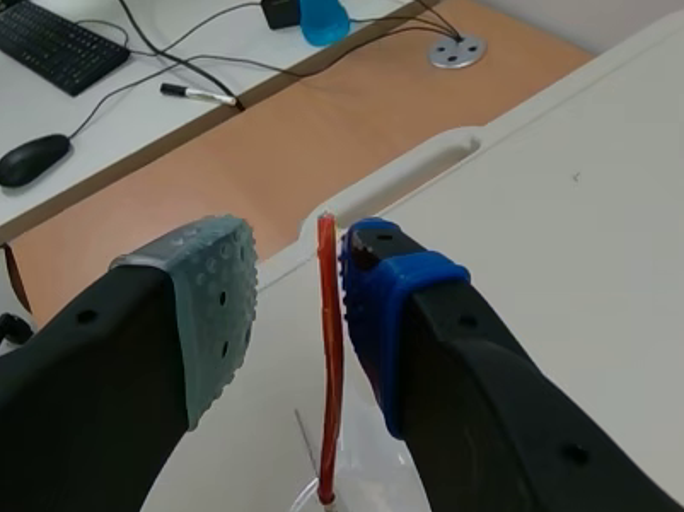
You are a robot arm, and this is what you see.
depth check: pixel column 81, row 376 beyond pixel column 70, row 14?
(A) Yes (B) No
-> B
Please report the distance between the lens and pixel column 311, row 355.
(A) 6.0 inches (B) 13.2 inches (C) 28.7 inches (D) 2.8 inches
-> B
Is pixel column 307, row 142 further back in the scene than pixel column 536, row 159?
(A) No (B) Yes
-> B
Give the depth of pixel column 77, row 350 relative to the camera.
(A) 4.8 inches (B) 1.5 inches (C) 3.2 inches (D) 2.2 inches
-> C
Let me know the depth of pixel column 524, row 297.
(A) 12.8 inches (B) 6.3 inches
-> A
